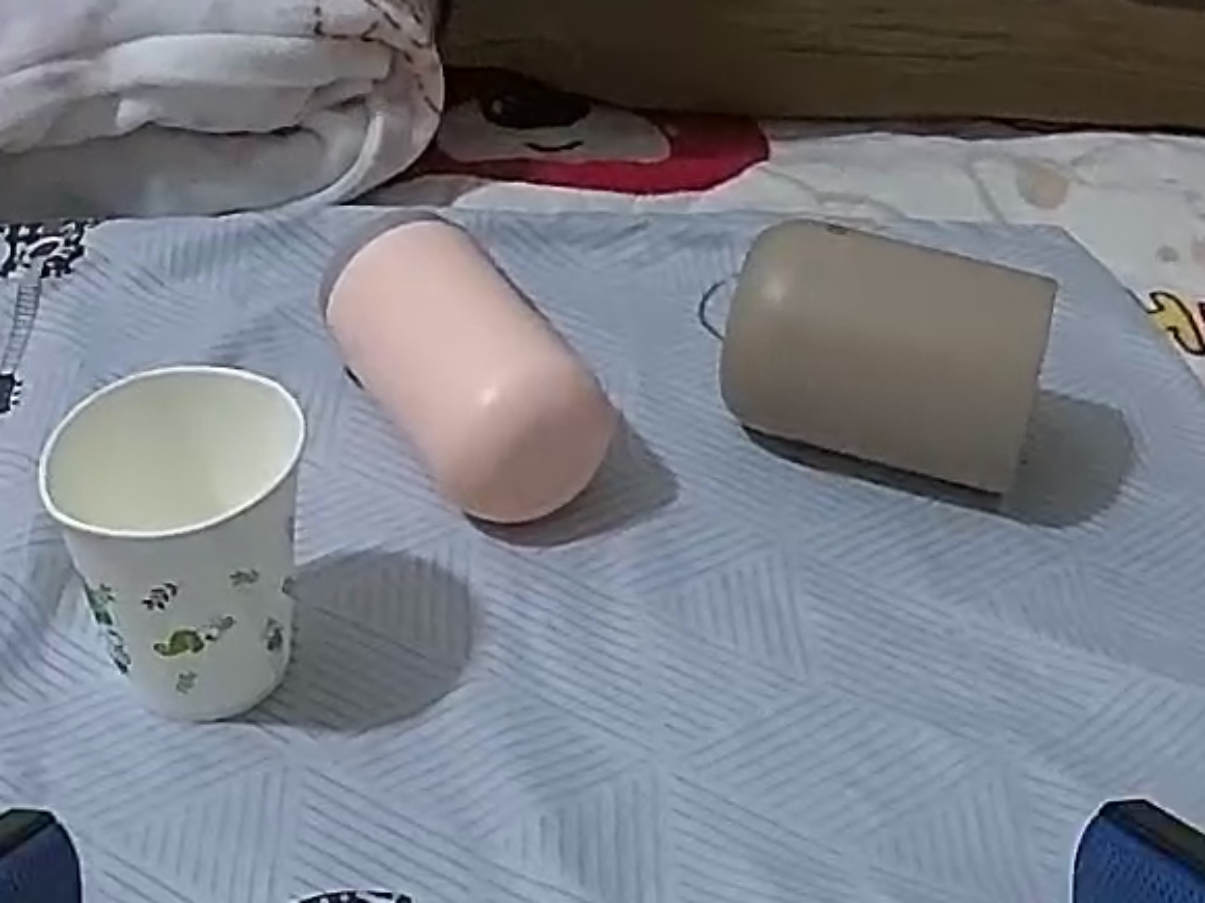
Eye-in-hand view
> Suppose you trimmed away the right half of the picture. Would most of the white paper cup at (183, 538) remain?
yes
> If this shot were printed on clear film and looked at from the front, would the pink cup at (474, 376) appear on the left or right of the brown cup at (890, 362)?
left
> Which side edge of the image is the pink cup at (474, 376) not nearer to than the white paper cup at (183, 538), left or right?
left
